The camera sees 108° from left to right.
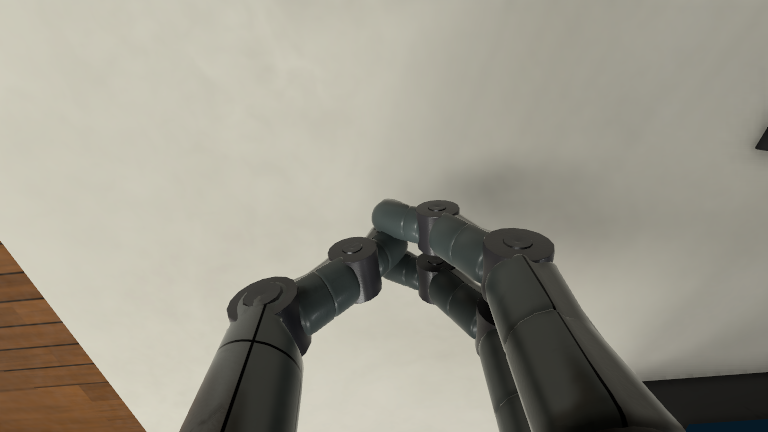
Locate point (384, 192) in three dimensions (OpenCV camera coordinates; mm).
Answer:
(0, -22, 265)

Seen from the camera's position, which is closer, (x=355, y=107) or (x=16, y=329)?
(x=355, y=107)

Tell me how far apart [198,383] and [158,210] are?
253 mm

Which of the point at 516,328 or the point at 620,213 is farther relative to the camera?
the point at 620,213

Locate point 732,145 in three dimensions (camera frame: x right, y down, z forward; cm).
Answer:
(31.0, -6.3, 24.9)

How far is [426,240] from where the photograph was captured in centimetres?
10.2

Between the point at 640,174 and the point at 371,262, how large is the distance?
0.296m

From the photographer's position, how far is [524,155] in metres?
0.252

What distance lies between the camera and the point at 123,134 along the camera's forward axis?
0.242 m

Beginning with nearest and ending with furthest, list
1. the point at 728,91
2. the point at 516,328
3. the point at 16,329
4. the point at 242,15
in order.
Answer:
the point at 516,328 < the point at 242,15 < the point at 728,91 < the point at 16,329

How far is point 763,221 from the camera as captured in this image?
0.281m

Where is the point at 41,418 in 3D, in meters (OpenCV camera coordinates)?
(-1.949, 1.152, 1.594)

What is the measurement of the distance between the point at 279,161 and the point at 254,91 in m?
0.059

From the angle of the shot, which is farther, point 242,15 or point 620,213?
point 620,213

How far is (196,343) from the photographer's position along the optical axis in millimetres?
345

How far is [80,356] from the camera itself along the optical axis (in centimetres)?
139.2

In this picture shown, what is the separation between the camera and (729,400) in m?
0.346

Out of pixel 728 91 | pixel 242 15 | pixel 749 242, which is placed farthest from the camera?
pixel 749 242

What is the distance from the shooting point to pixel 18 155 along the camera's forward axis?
0.816 feet

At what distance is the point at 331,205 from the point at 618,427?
0.824 ft

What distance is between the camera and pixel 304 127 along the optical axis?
9.47 inches

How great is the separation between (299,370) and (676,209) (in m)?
0.373

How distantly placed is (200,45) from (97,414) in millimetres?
2370
